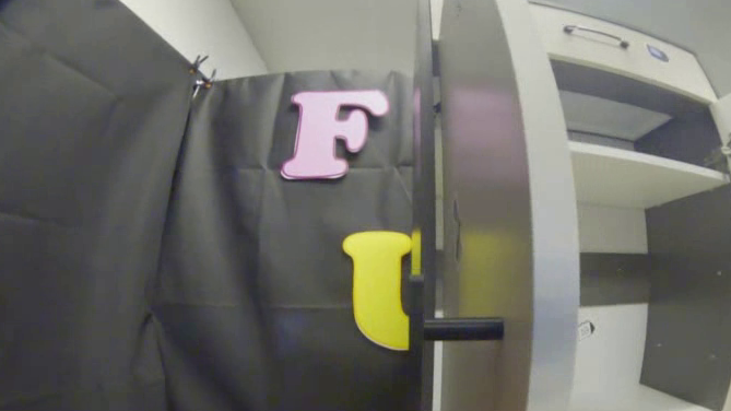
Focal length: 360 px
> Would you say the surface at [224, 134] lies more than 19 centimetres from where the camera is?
Yes.
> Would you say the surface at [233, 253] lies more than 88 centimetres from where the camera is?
No.
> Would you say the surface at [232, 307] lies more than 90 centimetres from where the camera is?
No.
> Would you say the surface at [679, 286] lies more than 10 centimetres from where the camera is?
Yes.
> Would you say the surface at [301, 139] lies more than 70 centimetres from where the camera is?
No.
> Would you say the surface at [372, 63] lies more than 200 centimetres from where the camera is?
No.
